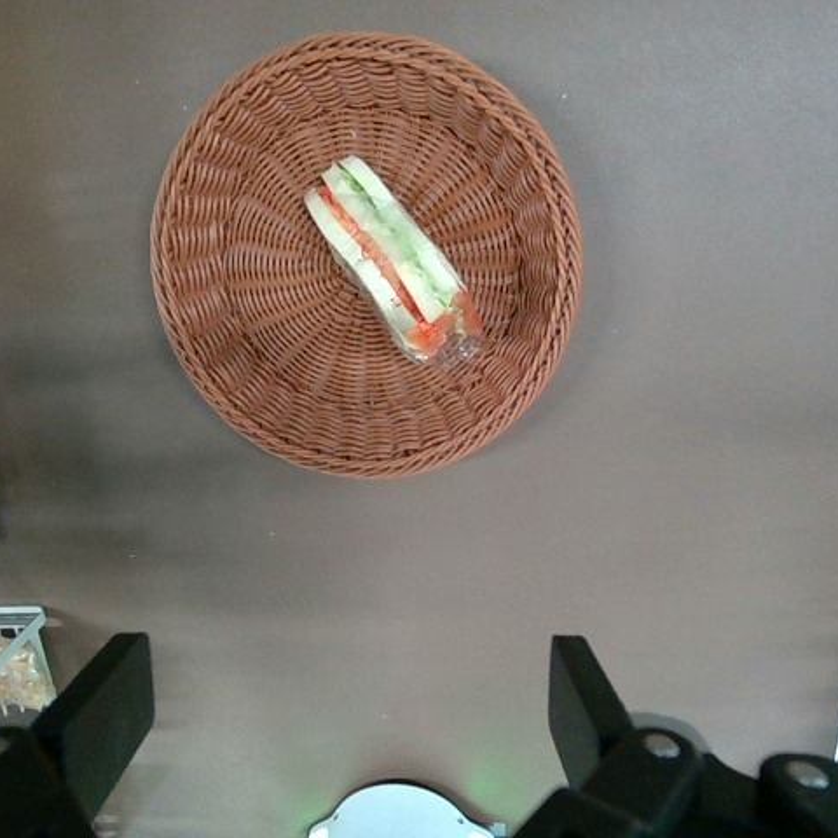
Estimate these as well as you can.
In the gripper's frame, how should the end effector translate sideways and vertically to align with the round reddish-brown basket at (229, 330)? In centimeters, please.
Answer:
Move 12.0cm left and 6.7cm up.
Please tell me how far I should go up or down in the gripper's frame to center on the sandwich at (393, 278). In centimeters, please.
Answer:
You'd move 10.0cm up.
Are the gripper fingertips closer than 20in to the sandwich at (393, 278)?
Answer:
Yes.
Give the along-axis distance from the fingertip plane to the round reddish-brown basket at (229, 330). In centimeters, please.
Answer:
36.6cm along the approach axis.
